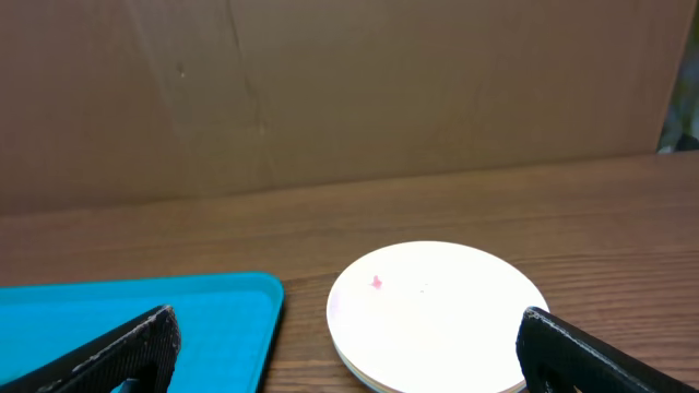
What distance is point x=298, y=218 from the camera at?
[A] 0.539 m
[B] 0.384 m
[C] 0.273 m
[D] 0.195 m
A
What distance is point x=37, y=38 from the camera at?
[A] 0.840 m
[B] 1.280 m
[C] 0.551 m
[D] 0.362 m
C
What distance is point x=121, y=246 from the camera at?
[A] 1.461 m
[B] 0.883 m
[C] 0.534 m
C
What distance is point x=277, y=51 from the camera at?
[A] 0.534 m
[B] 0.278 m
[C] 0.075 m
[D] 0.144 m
A
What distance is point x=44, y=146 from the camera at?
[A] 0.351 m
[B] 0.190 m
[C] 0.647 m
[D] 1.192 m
C
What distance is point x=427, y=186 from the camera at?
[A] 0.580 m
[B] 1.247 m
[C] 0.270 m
A
